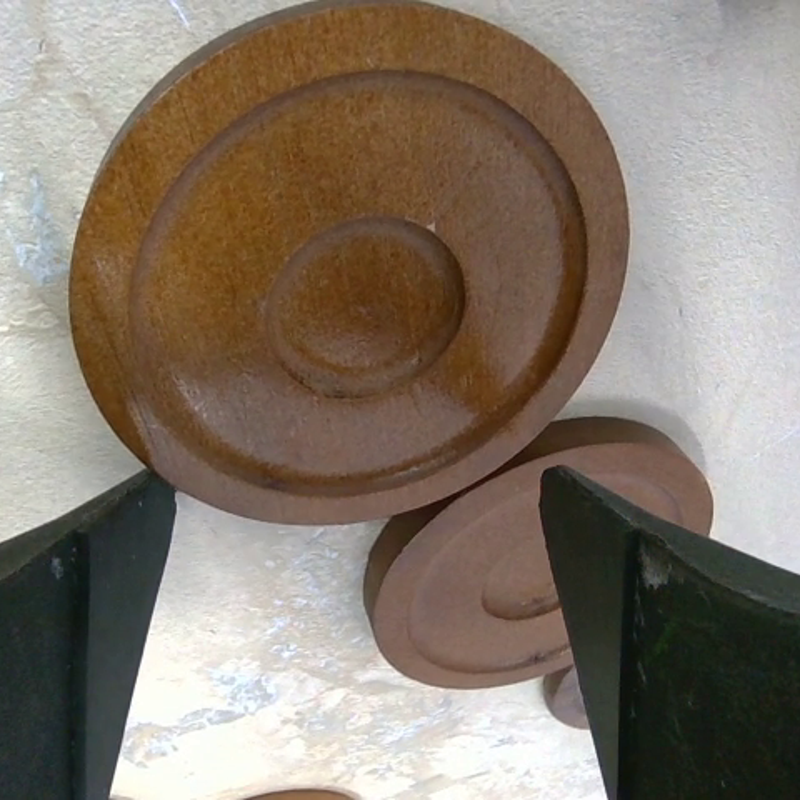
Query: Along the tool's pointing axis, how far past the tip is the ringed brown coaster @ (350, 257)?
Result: 1.8 centimeters
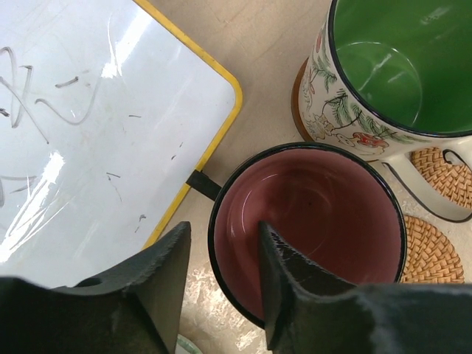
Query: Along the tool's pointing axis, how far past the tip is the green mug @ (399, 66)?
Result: 13.9 centimeters
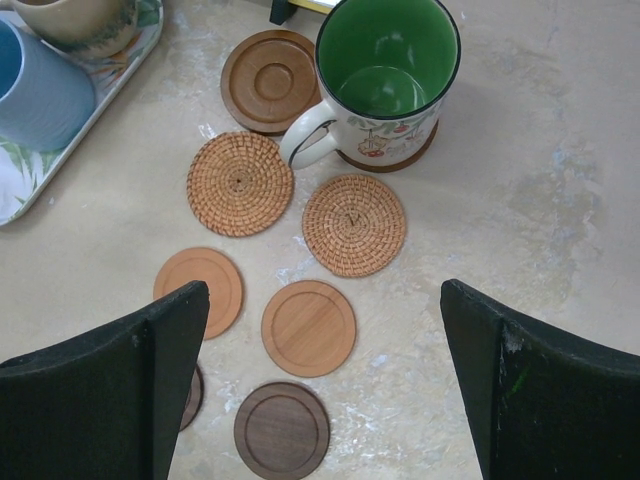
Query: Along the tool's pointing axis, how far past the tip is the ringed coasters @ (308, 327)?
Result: 9.1 centimeters
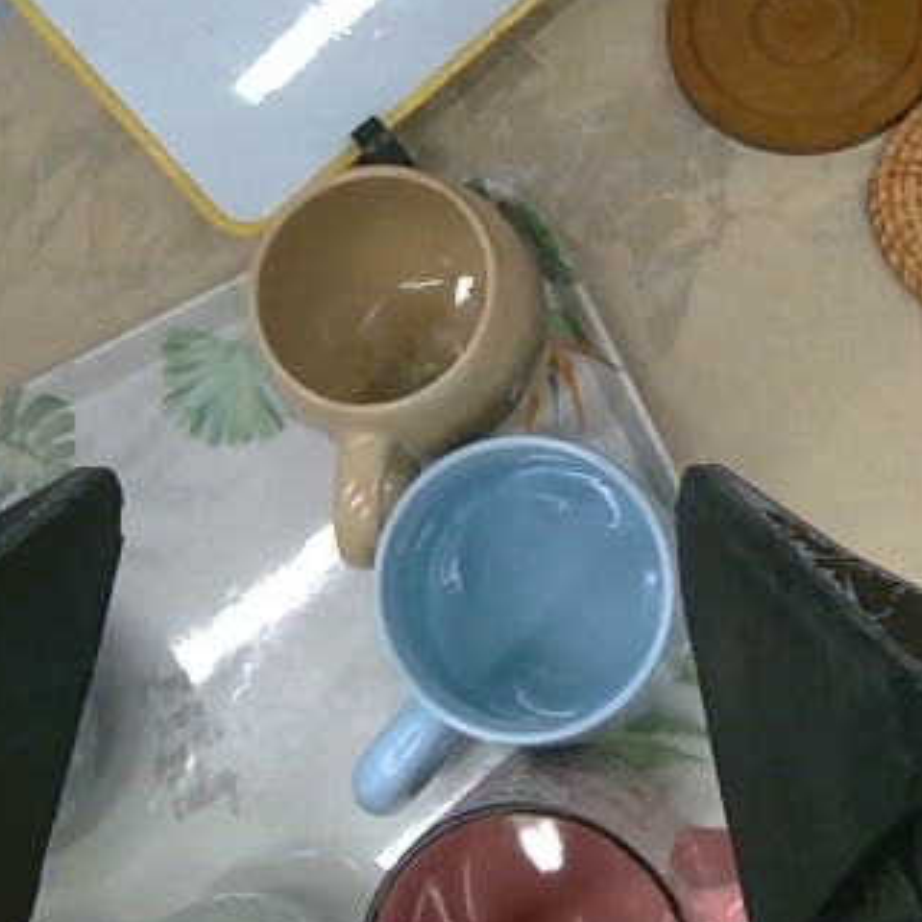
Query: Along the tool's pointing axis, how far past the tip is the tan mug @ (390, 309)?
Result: 21.5 centimeters
